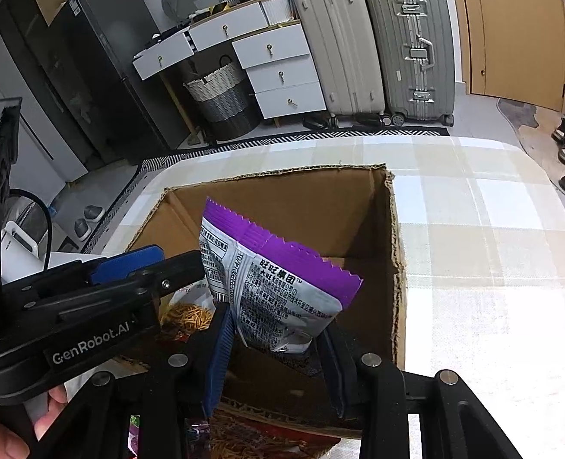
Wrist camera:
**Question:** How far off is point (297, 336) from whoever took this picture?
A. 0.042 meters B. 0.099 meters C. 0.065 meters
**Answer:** B. 0.099 meters

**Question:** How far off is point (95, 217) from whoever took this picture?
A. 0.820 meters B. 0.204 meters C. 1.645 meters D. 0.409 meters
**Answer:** C. 1.645 meters

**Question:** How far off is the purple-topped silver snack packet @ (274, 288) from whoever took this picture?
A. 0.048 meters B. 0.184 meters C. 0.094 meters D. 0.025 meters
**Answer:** C. 0.094 meters

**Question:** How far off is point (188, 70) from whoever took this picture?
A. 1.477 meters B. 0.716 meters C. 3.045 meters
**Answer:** A. 1.477 meters

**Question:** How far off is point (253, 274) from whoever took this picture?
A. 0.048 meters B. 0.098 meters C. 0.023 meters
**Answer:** B. 0.098 meters

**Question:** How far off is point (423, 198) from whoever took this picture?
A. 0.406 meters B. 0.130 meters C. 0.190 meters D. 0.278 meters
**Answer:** D. 0.278 meters

